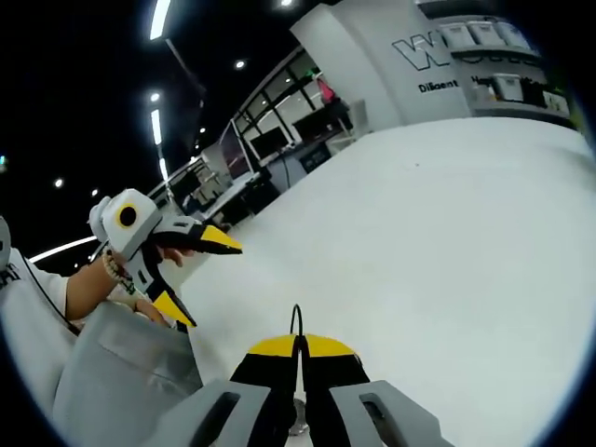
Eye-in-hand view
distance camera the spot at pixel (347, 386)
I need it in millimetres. 51 millimetres
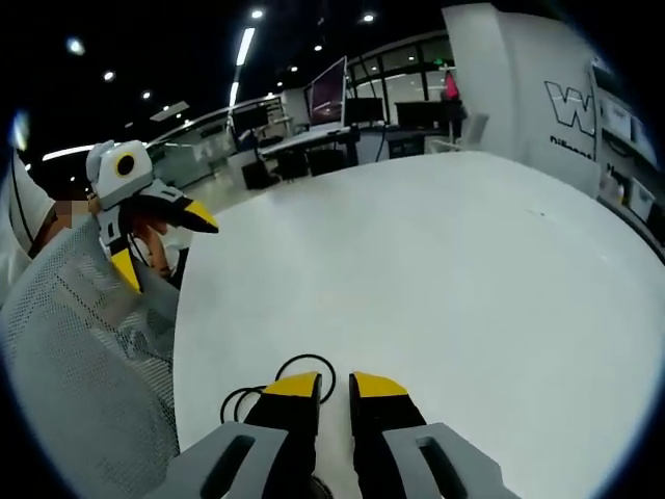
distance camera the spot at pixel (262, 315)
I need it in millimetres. 192 millimetres
